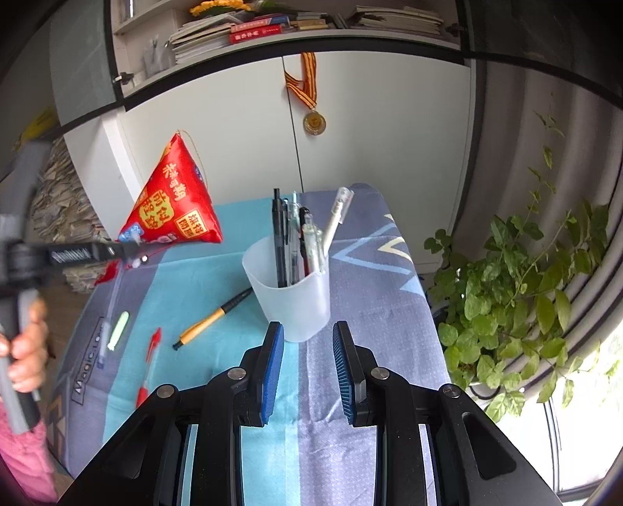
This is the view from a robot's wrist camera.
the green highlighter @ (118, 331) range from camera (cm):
27
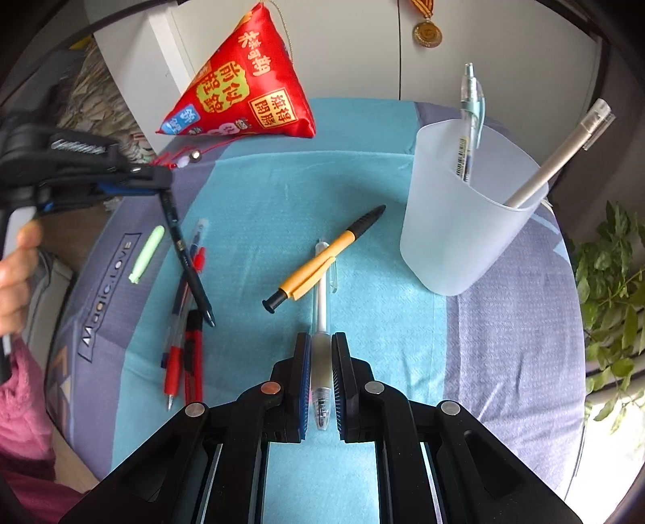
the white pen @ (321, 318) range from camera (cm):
14
